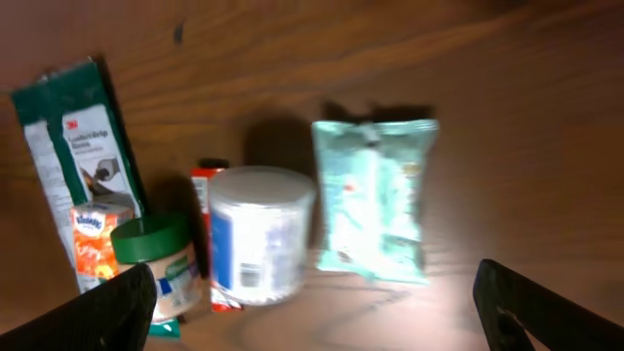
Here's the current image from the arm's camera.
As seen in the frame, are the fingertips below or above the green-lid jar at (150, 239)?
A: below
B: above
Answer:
A
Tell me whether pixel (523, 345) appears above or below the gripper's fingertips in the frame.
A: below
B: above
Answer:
A
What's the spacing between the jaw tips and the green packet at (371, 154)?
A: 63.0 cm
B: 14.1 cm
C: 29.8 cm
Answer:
B
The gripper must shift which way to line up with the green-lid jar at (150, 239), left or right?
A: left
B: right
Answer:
A
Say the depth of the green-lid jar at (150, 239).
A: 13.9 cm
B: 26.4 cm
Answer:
B
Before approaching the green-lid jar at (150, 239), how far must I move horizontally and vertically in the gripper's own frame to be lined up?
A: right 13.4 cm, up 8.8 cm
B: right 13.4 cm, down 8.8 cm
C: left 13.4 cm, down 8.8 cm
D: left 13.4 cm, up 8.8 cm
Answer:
C
